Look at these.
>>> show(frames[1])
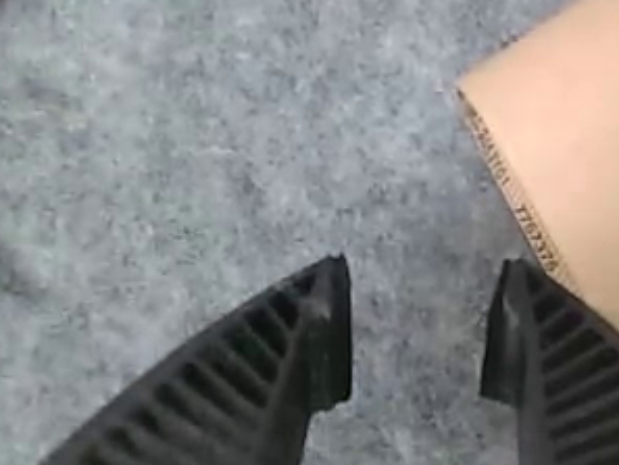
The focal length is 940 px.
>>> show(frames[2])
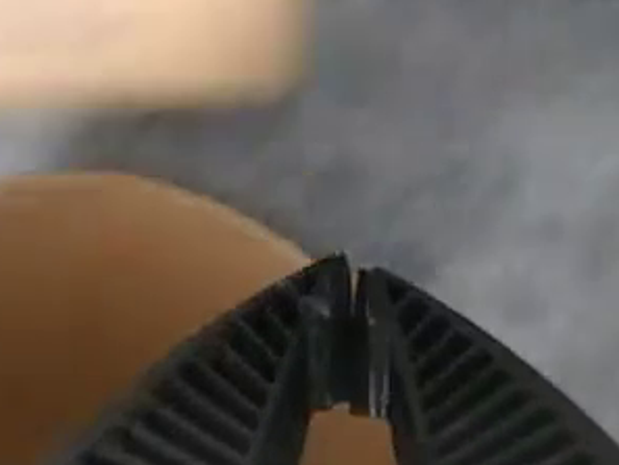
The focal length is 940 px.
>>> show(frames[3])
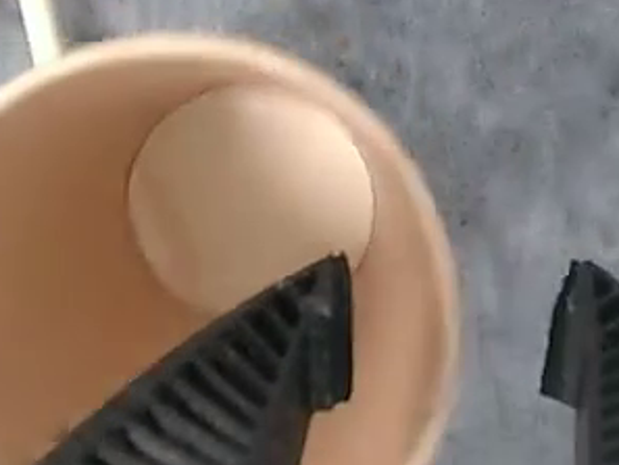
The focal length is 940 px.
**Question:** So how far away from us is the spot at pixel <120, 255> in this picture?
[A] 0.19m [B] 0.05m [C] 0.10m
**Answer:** [A] 0.19m

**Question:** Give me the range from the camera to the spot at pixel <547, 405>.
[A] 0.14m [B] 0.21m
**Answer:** [B] 0.21m

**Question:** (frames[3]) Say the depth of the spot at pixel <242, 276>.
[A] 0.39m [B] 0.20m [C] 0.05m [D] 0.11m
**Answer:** [B] 0.20m

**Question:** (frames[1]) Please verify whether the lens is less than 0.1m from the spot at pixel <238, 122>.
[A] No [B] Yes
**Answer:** [A] No

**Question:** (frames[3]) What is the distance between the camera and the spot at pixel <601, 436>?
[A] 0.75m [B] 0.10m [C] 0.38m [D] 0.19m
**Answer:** [B] 0.10m

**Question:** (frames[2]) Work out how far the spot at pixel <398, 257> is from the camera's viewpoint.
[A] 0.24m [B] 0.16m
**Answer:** [B] 0.16m

